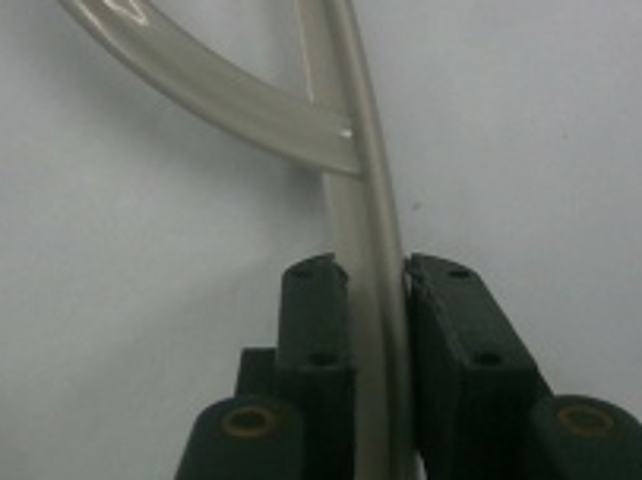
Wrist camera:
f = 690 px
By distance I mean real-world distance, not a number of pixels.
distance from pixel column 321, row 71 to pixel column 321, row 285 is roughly 3.3 cm
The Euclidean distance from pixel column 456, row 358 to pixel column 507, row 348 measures 0.6 cm.
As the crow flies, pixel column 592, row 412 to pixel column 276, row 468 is 3.3 cm.
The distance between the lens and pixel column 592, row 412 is 6.9 cm.
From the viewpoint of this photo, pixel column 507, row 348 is 7.5 cm away.
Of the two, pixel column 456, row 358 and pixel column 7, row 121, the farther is pixel column 7, row 121.
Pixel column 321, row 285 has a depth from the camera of 9.0 cm.
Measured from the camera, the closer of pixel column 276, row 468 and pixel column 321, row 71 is pixel column 276, row 468.
